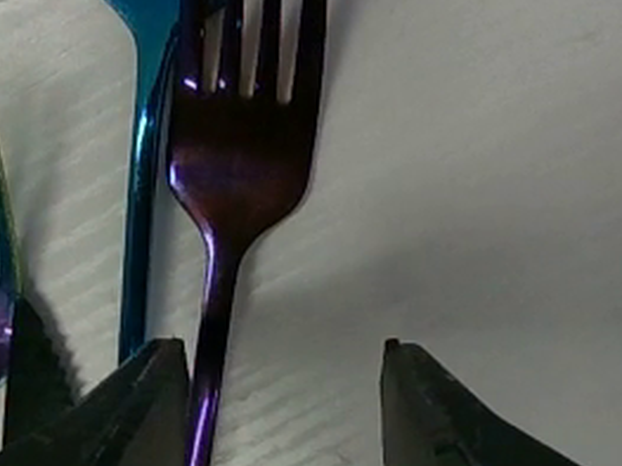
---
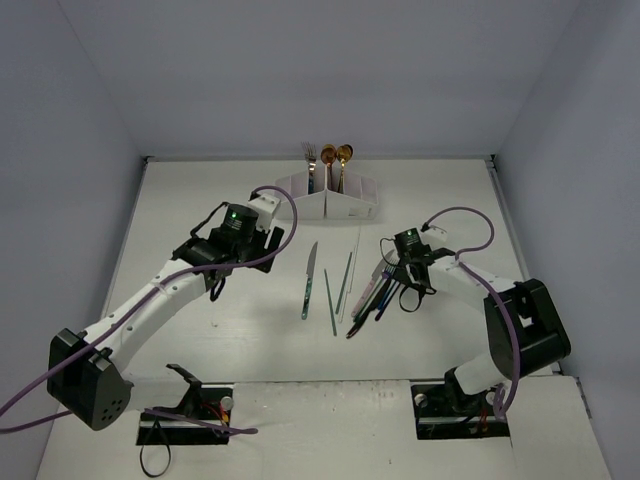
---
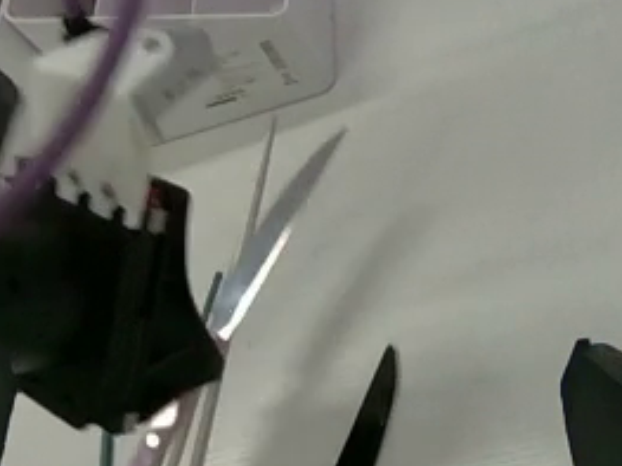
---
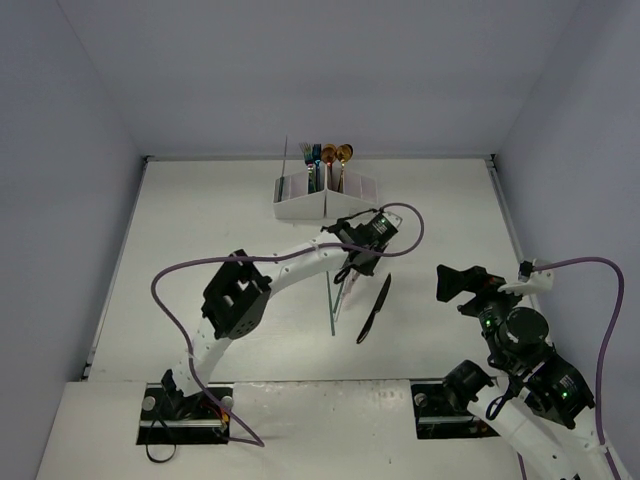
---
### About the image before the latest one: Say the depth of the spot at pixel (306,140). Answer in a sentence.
I'd say 554 mm.

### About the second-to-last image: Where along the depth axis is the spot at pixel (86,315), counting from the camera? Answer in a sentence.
It's roughly 325 mm from the lens.

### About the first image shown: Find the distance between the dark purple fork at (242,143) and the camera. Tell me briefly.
148 mm, roughly.

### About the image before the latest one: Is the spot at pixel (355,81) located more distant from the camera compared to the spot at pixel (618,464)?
yes

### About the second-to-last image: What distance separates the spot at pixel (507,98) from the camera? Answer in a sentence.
That's 505 mm.

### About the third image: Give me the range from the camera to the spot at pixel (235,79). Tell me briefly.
Depth: 552 mm.

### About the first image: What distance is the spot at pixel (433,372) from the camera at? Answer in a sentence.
Its depth is about 124 mm.

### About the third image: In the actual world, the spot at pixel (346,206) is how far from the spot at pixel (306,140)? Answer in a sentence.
It comes to 60 mm.

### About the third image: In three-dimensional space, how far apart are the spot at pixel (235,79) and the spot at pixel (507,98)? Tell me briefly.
Straight line: 159 mm.

